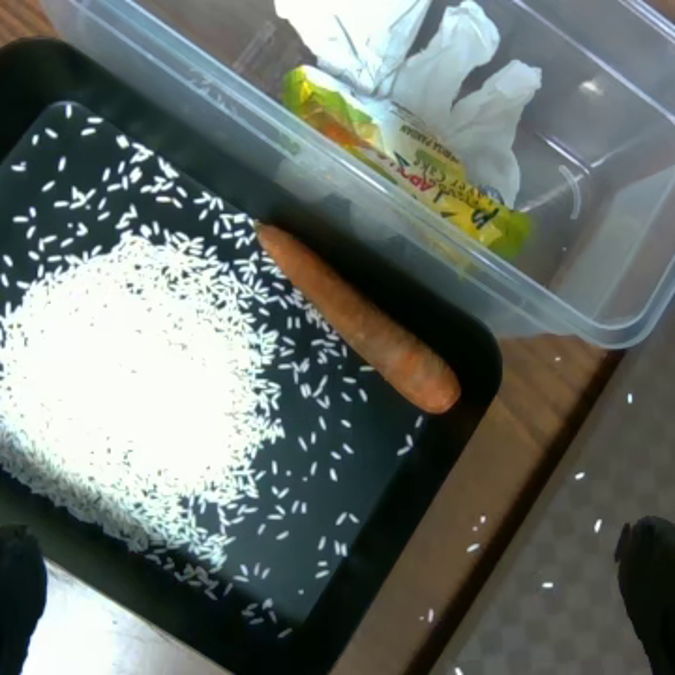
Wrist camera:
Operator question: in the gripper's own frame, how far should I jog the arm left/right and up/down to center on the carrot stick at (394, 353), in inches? 1.3 inches to the right / 2.5 inches down
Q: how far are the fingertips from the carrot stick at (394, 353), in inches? 7.9 inches
